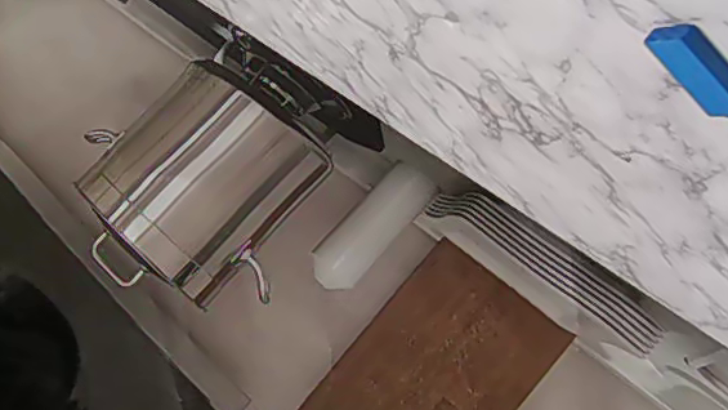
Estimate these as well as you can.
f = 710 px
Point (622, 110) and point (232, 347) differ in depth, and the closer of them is point (622, 110).
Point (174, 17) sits 0.97 metres from the camera.
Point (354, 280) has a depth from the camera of 0.75 metres.
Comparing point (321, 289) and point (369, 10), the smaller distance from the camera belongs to point (369, 10).
